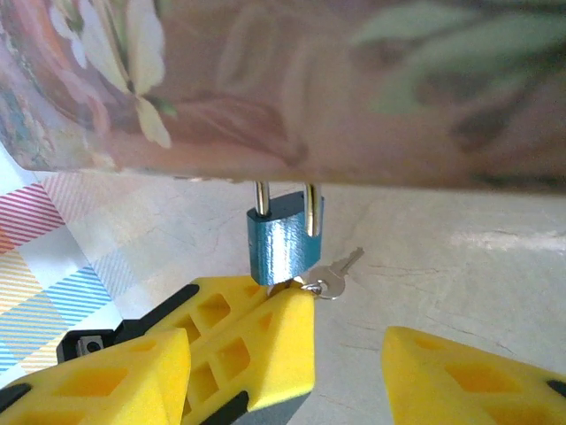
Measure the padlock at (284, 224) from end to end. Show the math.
True size ≈ 2.7 cm
Endpoints: (282, 282), (286, 194)
Size in the image = √((286 - 282)² + (282 - 194)²) = 88 px
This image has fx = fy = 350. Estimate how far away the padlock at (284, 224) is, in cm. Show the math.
Depth = focal length · true size / size in the image = 350 · 2.7 / 88 = 10.7 cm
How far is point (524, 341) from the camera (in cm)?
12.6
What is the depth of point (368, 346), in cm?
19.1
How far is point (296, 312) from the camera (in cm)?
11.6
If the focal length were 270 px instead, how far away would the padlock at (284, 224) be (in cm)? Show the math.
Depth = focal length · true size / size in the image = 270 · 2.7 / 88 = 8.3 cm
